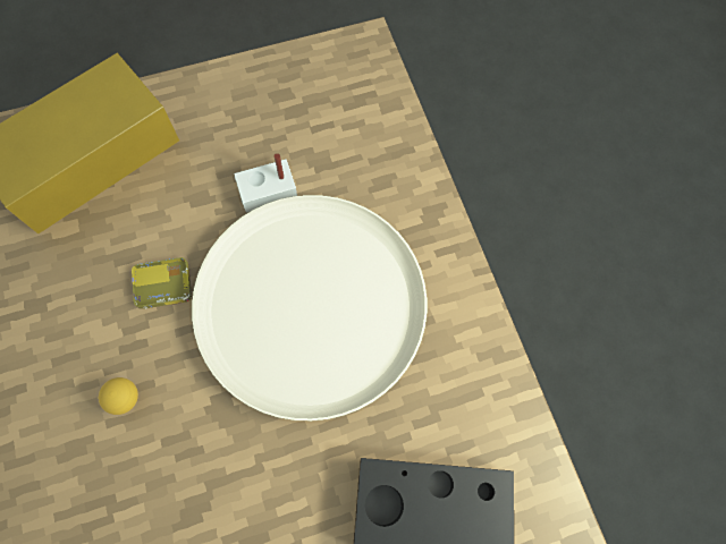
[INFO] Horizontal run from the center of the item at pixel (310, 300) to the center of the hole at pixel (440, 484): 242 millimeters
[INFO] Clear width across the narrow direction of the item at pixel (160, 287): 50 millimeters
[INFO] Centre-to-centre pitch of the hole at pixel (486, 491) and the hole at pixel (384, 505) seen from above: 105 millimeters
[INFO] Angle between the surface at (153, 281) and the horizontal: 0°
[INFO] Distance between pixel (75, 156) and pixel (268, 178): 217 millimeters
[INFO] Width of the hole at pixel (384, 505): 39 millimeters
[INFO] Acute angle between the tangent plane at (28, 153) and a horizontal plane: 0°
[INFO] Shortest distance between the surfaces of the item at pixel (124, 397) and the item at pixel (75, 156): 214 millimeters
